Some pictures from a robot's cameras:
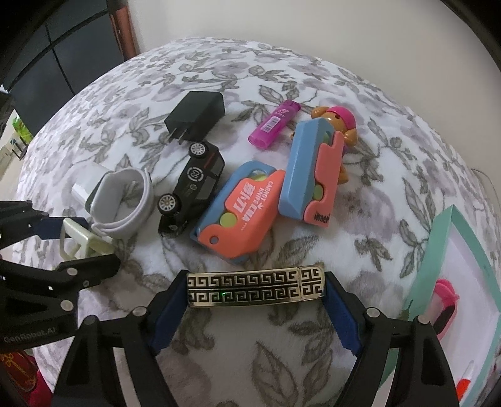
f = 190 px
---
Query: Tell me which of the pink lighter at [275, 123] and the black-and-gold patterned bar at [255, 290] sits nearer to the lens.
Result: The black-and-gold patterned bar
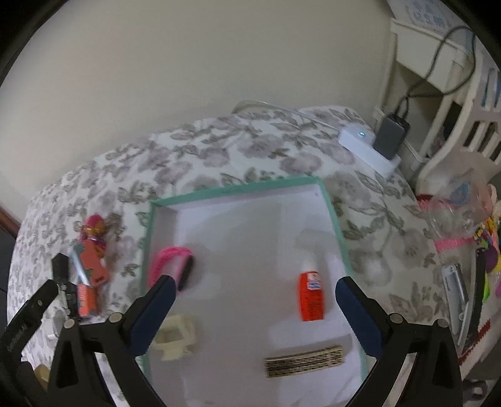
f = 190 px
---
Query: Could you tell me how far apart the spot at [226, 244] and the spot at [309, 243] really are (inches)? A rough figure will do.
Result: 4 in
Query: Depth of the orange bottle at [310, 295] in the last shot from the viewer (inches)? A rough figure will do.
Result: 7 in
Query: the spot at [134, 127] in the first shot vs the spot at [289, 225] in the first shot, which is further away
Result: The spot at [134, 127] in the first shot
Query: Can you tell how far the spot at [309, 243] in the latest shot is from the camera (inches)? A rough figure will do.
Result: 9 in
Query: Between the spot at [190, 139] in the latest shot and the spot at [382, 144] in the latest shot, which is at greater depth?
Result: The spot at [190, 139] in the latest shot
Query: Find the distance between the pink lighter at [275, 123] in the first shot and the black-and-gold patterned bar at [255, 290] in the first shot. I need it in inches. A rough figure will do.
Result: 6 in
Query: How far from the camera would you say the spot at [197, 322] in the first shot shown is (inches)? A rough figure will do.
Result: 4 in
